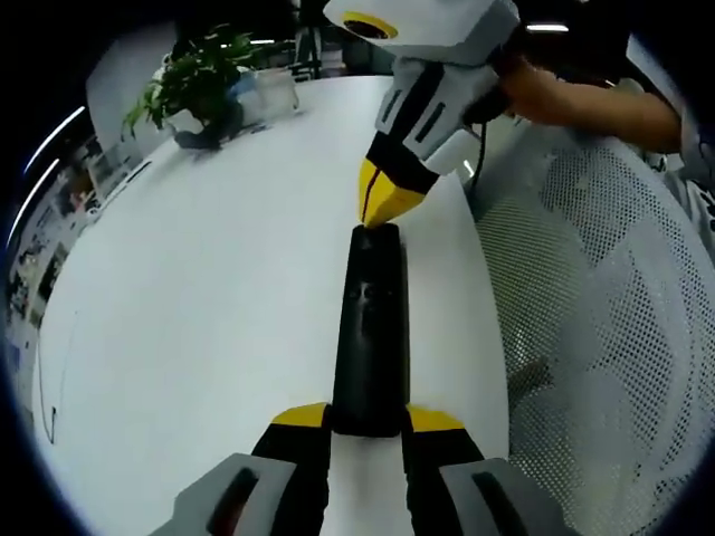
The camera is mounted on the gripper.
Input: Can you tell how far the spot at (199, 297) is from the camera? Reply in plain English.
Output: It's 6.6 inches away.
Input: How far does the camera sit from the spot at (358, 326)? Reply in plain English.
Output: About 5.0 inches.
Input: Which sits further from the lens, the spot at (276, 300) or the spot at (261, 246)? Reply in plain English.
Output: The spot at (261, 246) is farther.
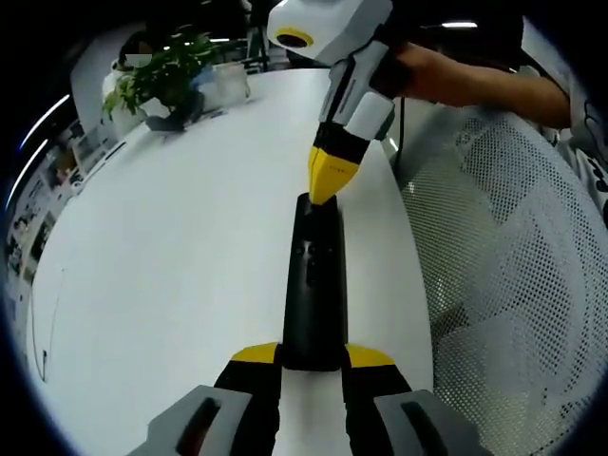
Input: Can you tell how far the spot at (210, 357) is from the camera? Reply in plain English.
Output: It's 4.6 inches away.
Input: How far does the camera sit from the spot at (224, 220)? Reply in plain English.
Output: About 7.5 inches.
Input: Which sits further from the lens, the spot at (252, 273) or the spot at (416, 336)? Reply in plain English.
Output: The spot at (252, 273) is farther.
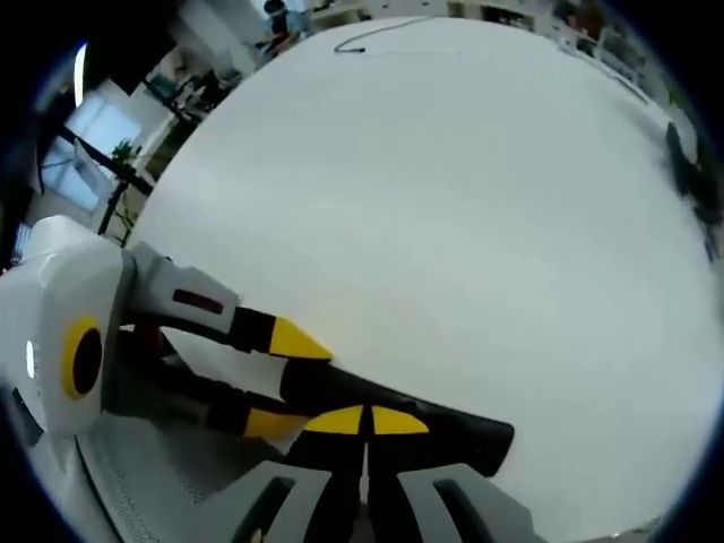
Input: Can you tell how far the spot at (227, 316) is from the camera? Reply in plain English.
Output: It's 4.2 inches away.
Input: How far does the camera sit from the spot at (304, 144)? Reply in plain English.
Output: About 9.3 inches.
Input: Which sits further from the lens, the spot at (413, 430) or the spot at (454, 246)? Reply in plain English.
Output: The spot at (454, 246) is farther.
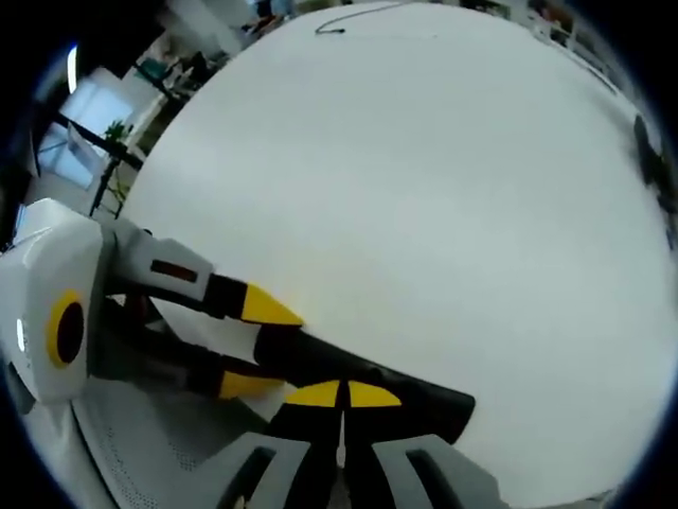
Input: Can you tell how far the spot at (247, 284) is from the camera? Reply in plain English.
Output: It's 4.7 inches away.
Input: How far does the camera sit from the spot at (371, 268)? Reply in plain English.
Output: About 5.9 inches.
Input: Which sits further from the lens, the spot at (321, 109) or the spot at (266, 279)? Reply in plain English.
Output: The spot at (321, 109) is farther.
